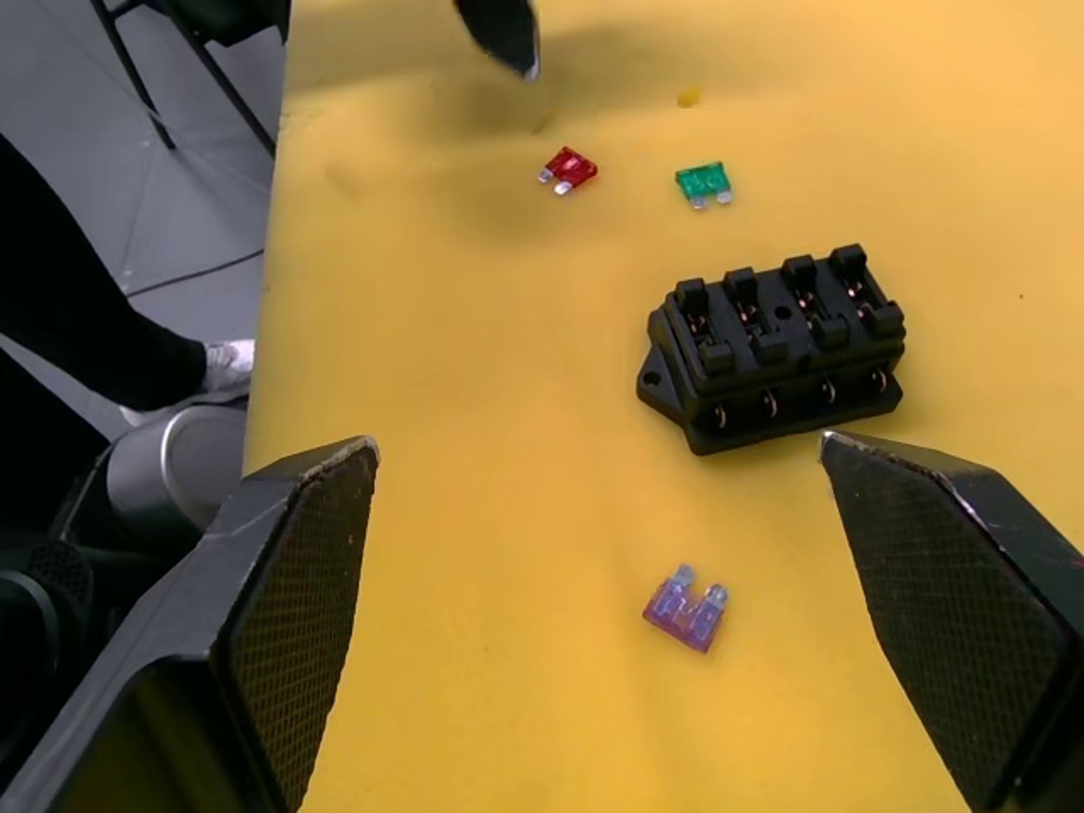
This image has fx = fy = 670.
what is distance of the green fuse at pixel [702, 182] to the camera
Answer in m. About 0.254m
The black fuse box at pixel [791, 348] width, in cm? About 4.8cm
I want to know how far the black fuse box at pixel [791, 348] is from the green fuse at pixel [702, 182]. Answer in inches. About 4.0in
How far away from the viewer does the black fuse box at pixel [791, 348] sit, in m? About 0.181m
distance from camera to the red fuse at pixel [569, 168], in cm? About 26.7cm
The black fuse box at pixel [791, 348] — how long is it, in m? About 0.075m
